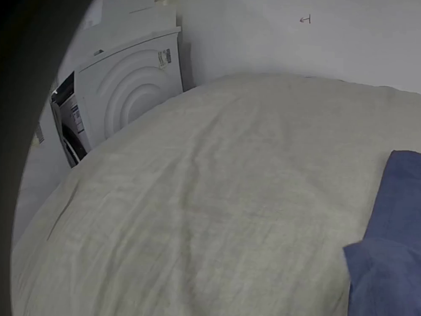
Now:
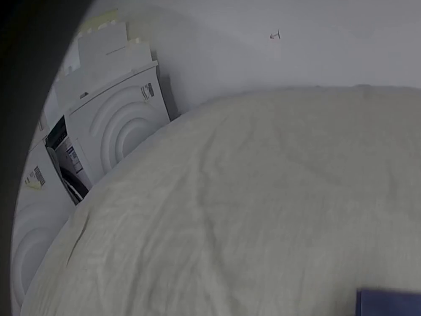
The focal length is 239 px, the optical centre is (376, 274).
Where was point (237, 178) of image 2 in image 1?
[228, 178]
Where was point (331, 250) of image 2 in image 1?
[321, 301]
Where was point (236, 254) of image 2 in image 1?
[209, 283]
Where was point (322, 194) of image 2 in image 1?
[322, 219]
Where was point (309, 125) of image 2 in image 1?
[321, 124]
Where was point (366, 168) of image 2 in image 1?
[378, 191]
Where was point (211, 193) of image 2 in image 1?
[197, 192]
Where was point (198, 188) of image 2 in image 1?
[185, 182]
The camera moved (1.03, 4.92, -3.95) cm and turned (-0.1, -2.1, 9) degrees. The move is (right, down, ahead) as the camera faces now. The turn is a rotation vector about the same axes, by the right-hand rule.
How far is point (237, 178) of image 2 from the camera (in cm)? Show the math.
Same point in image 1: (228, 178)
Lens distortion: too large to triangulate
Depth by eye ≈ 29.3 cm
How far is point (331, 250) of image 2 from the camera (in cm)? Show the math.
Same point in image 1: (321, 301)
Lens distortion: small
With the camera's turn undone = (321, 301) rotated by (0.1, 2.1, -9) degrees = (335, 308)
Disparity in y = 308 - 250 = 58 px
Pixels from centre = 308 - 274 = 34 px
Depth = (focal length · move down - pixels from centre · move ahead) / disparity = (239 · 4.92 - 34 · (-3.95)) / 58 = (1175.88 - (-134.3)) / 58 = 1310.18 / 58 = 22.6 cm
